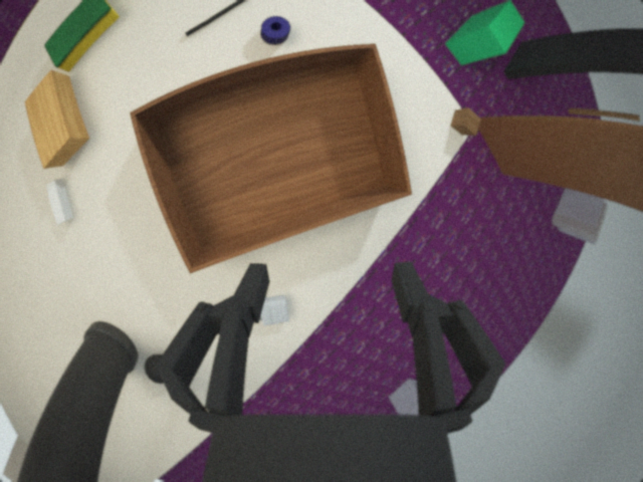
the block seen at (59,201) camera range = 6 in
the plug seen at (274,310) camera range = 11 in
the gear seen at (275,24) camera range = 7 in
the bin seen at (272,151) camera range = 9 in
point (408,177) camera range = 9 in
